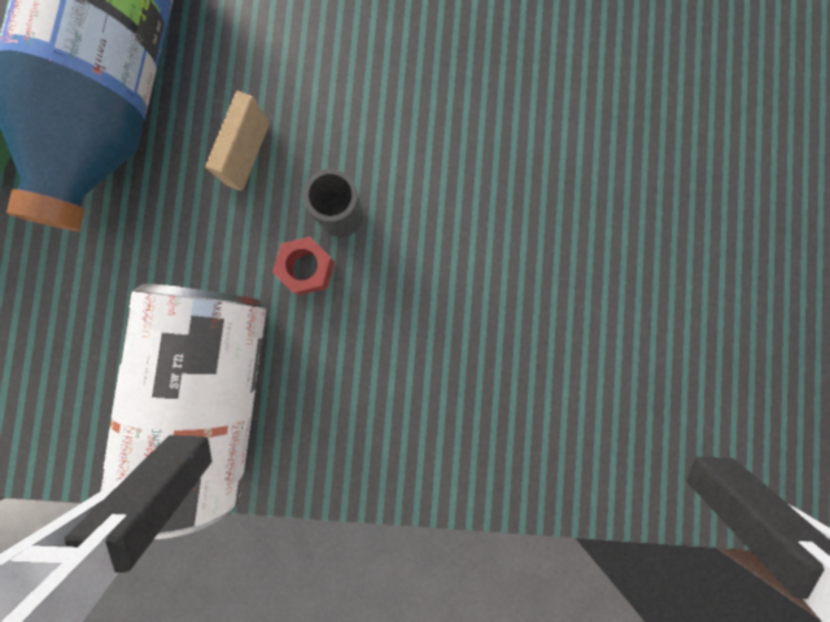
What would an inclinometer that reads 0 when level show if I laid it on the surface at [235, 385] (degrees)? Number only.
67

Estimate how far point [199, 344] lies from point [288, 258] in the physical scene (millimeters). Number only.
77

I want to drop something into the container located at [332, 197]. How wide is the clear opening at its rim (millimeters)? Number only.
25

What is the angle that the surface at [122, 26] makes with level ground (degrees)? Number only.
65

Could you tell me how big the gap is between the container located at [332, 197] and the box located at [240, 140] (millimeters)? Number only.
52

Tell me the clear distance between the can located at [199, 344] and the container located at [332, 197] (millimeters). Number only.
58

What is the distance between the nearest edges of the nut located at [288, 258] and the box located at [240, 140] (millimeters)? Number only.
51

